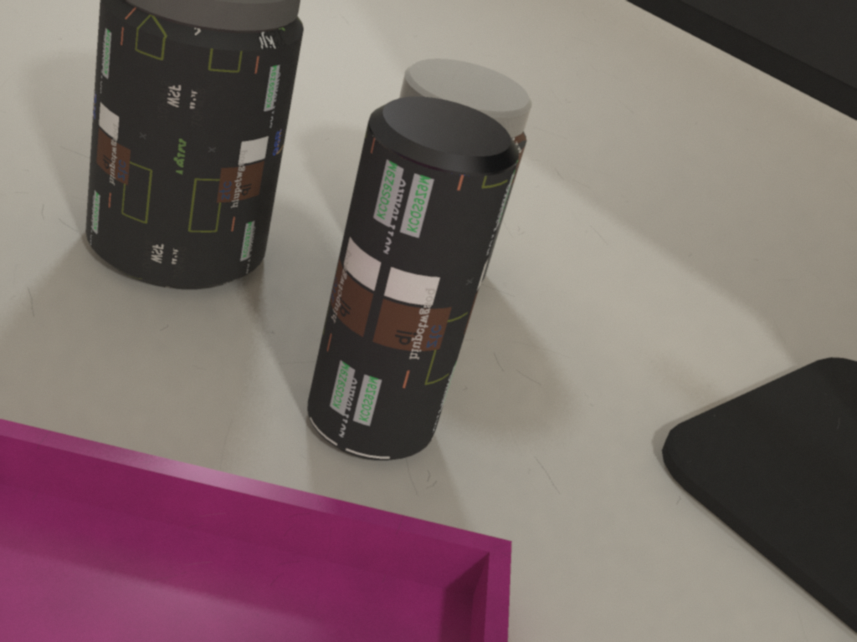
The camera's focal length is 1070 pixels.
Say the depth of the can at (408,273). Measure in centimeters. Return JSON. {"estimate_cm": 36.7}
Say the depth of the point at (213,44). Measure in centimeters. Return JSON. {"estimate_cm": 41.7}
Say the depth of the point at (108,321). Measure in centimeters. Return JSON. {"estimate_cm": 45.3}
